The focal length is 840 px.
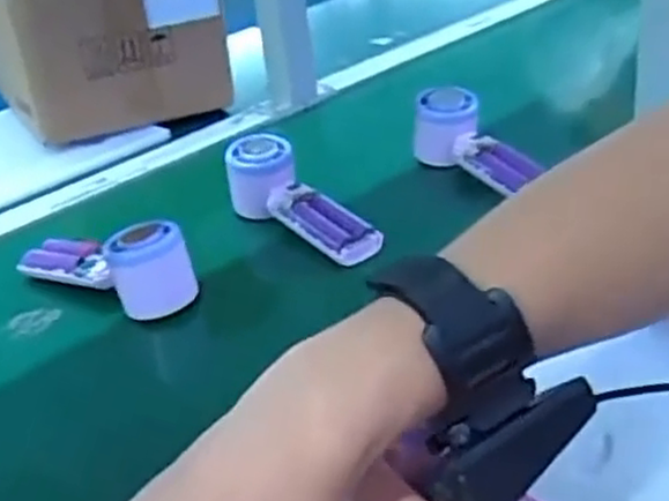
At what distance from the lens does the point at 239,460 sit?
0.923ft

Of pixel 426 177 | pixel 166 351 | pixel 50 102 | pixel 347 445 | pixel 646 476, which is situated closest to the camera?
pixel 347 445

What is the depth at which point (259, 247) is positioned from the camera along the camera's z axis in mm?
934

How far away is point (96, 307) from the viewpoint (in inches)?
24.49

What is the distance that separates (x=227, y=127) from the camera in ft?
2.94

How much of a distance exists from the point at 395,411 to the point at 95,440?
1.137ft

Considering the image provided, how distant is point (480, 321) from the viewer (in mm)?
289

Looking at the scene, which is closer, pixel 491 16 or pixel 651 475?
pixel 651 475

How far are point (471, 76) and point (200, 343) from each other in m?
0.70

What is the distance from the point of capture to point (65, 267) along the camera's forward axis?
63.7 centimetres

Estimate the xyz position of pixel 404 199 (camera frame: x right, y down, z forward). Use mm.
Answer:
(62, -46, 751)

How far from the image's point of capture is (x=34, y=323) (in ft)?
2.01

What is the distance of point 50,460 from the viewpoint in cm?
54.3

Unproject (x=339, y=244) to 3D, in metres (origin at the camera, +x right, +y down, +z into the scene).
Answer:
(0.003, -0.005, 0.632)

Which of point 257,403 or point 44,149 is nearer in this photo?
point 257,403

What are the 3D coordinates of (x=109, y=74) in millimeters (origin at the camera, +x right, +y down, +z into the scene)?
(-231, -181, 856)

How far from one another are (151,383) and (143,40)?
409 mm

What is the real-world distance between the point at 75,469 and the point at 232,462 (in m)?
0.32

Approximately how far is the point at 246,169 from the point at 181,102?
243mm

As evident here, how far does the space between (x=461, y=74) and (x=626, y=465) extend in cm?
82.7

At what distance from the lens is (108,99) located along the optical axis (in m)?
0.87

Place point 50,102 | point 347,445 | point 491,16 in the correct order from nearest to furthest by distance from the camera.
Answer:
point 347,445, point 50,102, point 491,16
